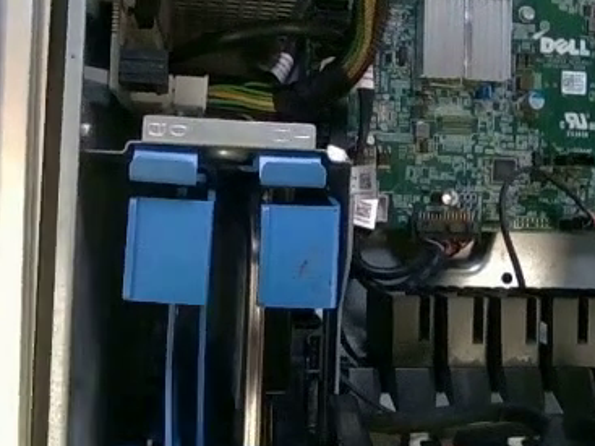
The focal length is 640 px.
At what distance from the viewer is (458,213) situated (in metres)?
0.307

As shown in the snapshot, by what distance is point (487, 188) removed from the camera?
1.018 feet

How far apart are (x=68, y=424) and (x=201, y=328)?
0.184ft

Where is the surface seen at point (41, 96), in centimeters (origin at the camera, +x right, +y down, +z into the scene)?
(-12.5, -6.2, 30.2)

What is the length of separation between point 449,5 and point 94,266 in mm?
210

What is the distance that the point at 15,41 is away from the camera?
0.976 feet

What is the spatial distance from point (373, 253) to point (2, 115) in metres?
0.191

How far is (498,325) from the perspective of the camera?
23.8 centimetres

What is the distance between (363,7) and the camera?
8.72 inches

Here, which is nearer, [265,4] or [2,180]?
[265,4]

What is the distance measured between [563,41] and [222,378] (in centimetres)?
23.4

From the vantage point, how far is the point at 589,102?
31.6 cm

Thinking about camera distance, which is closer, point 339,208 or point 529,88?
point 339,208

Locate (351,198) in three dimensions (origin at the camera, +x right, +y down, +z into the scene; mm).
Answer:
(14, -6, 164)

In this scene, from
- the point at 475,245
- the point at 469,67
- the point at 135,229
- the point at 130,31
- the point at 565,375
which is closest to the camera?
the point at 135,229

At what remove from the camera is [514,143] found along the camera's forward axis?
1.021ft

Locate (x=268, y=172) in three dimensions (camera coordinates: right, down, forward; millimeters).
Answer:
(-7, -12, 156)

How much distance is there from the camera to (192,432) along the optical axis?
19.6cm

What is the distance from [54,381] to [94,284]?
0.102ft

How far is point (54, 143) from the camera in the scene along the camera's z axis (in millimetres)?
139

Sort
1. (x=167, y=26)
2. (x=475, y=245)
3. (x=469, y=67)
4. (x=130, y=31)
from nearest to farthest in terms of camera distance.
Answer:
1. (x=130, y=31)
2. (x=167, y=26)
3. (x=469, y=67)
4. (x=475, y=245)

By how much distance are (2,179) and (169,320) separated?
0.541ft

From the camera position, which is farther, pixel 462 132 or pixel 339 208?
pixel 462 132
